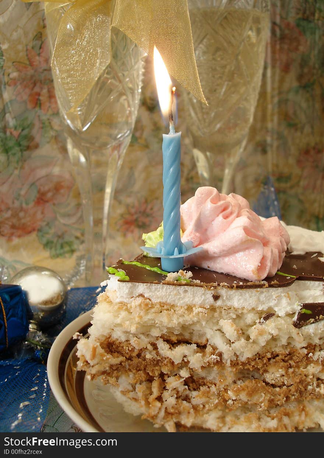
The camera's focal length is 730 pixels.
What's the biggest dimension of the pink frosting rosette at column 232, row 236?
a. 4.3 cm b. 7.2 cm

a

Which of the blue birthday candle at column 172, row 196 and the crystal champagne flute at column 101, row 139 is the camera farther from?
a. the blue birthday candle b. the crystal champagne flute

b

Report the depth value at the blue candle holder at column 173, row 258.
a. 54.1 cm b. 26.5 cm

b

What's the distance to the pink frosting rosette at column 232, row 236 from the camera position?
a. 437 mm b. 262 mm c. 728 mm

b

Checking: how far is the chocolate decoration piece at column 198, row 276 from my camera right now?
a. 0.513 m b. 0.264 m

b

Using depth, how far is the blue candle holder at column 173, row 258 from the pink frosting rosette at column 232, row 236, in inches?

0.9 in

